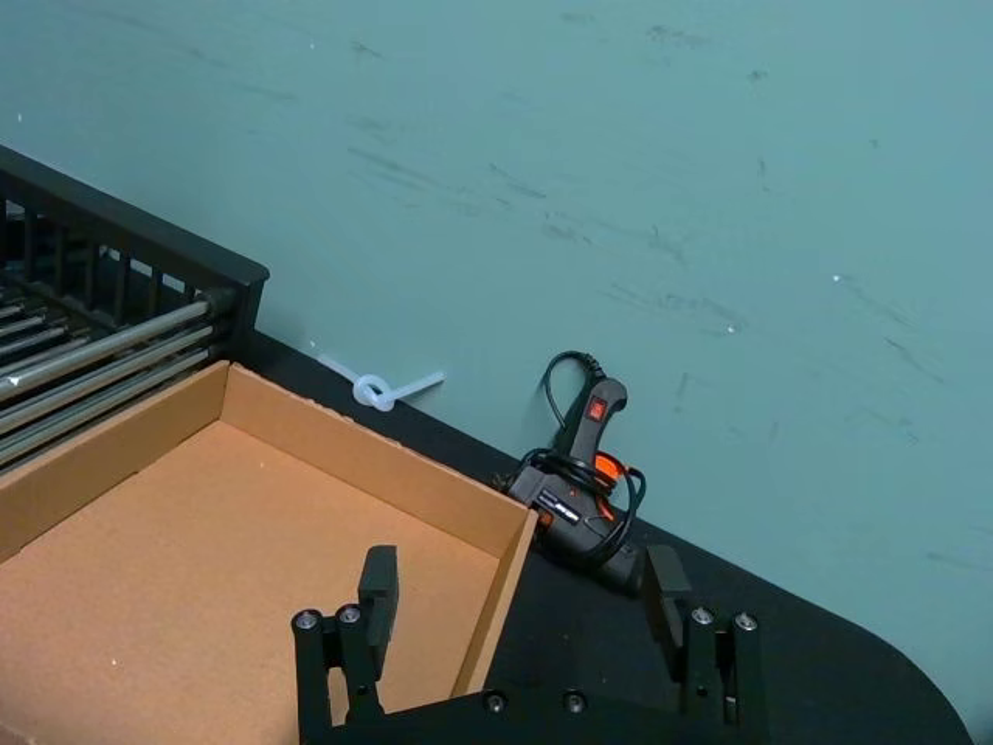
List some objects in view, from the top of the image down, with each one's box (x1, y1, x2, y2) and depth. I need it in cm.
- black metal rack: [0, 147, 268, 470], 39.1 cm
- white cable tie: [317, 354, 445, 413], 43.5 cm
- cardboard box: [0, 363, 534, 745], 26.9 cm

